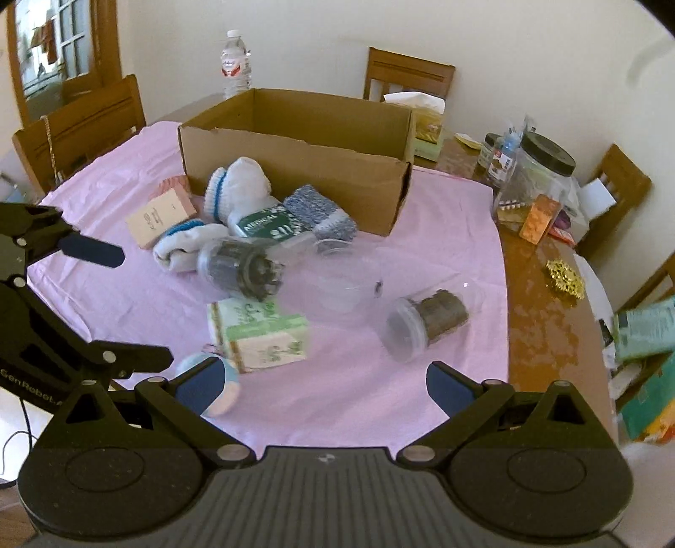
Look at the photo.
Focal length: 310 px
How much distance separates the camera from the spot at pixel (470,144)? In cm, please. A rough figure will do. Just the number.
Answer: 65
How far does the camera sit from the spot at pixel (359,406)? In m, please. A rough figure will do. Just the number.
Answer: 0.24
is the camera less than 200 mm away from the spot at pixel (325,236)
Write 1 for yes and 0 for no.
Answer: 0
